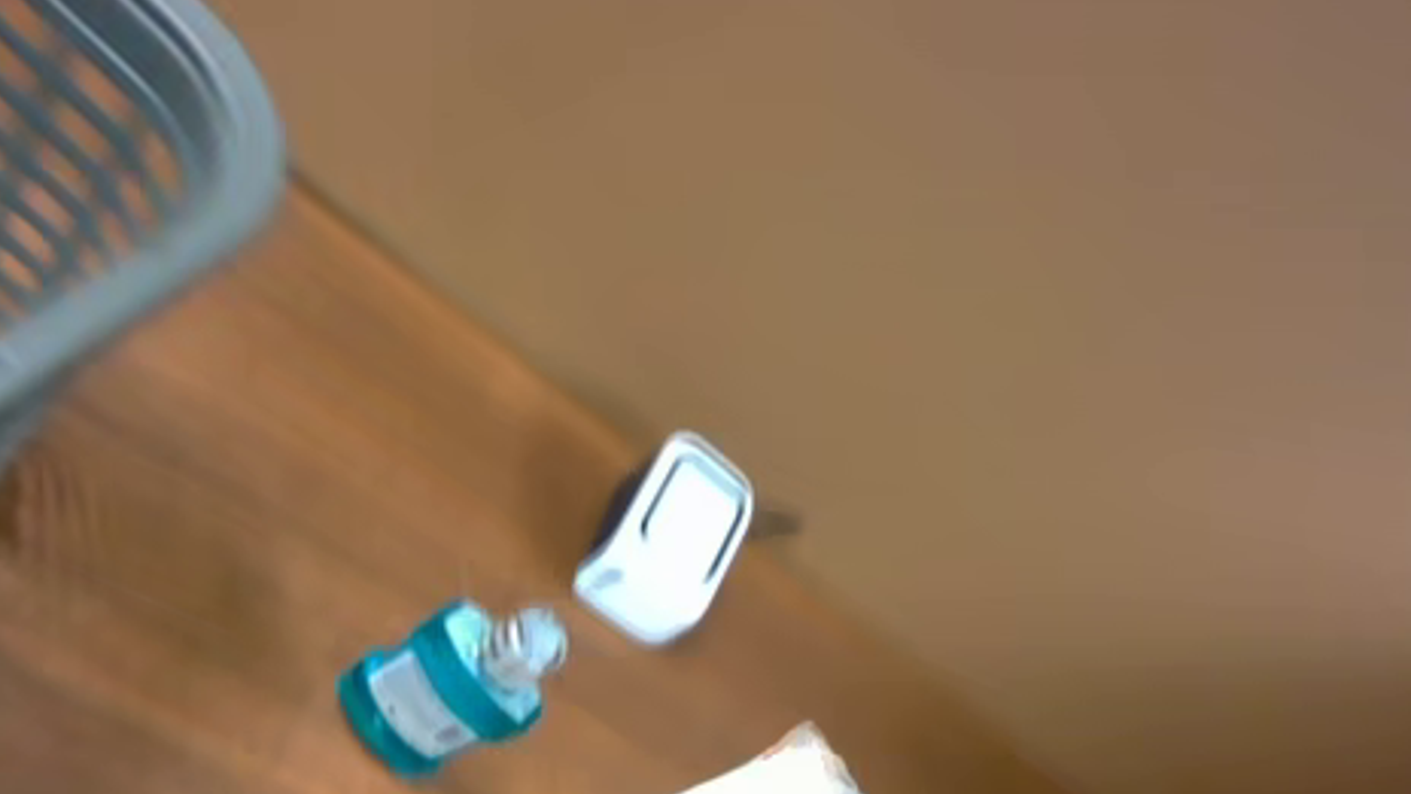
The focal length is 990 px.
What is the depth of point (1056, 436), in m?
0.713
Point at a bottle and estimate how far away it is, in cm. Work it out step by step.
Location: (439, 695)
Edge pixels: (426, 626), (499, 741)
Size in the image = sqrt((499 - 426)^2 + (741 - 626)^2) = 136 px
Real size: about 7.1 cm
Depth = focal length * real size / size in the image = 990 * 7.1 / 136 = 51.7 cm
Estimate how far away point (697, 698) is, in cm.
74.8
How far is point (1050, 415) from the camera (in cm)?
70.1
